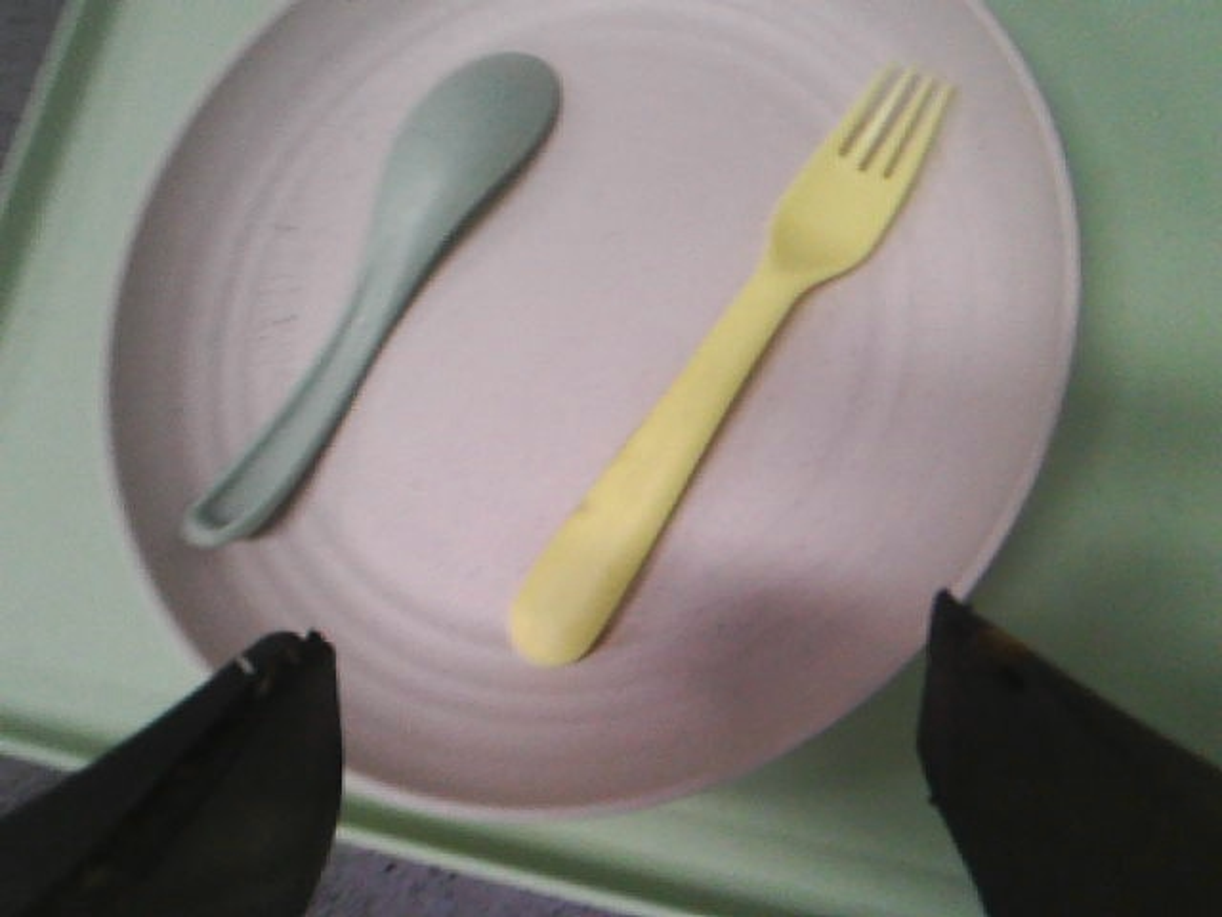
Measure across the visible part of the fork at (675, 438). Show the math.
Real size ~ 16.5 cm
Endpoints: (523, 654), (931, 77)
Apparent size = sqrt((931 - 523)**2 + (654 - 77)**2) = 707 px
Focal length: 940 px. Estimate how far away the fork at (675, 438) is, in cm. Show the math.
Distance = focal length * real size / apparent size = 940 * 16.5 / 707 = 21.9 cm
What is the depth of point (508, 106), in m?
0.245
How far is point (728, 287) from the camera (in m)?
0.235
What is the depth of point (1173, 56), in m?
0.228
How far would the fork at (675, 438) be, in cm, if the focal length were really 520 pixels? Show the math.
Distance = focal length * real size / apparent size = 520 * 16.5 / 707 = 12.1 cm
